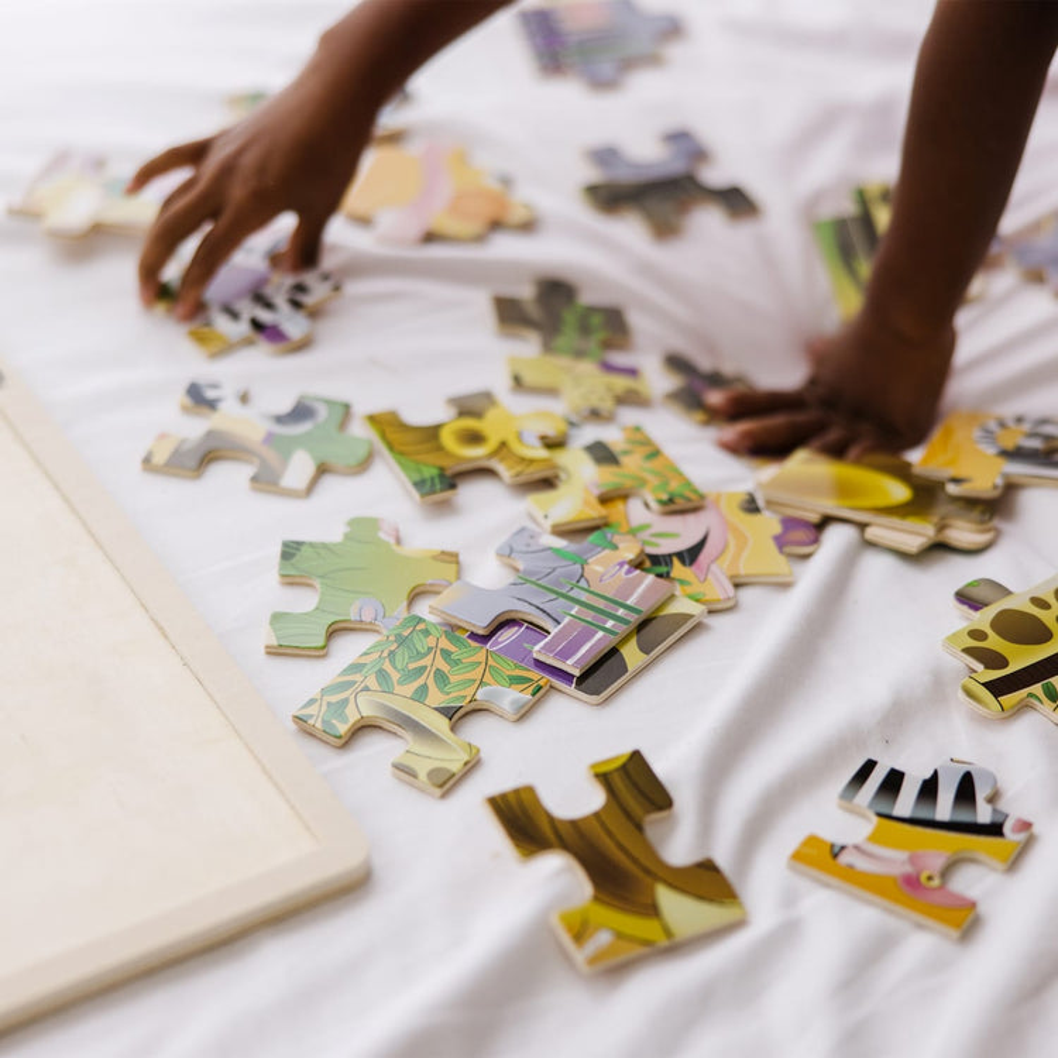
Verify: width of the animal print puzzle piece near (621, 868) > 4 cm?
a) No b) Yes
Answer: b
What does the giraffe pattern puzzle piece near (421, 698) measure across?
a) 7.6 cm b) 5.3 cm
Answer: b
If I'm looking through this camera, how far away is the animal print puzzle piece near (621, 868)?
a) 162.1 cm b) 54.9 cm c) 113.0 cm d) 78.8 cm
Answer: b
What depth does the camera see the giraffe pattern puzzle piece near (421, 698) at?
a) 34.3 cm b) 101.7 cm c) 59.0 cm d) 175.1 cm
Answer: c
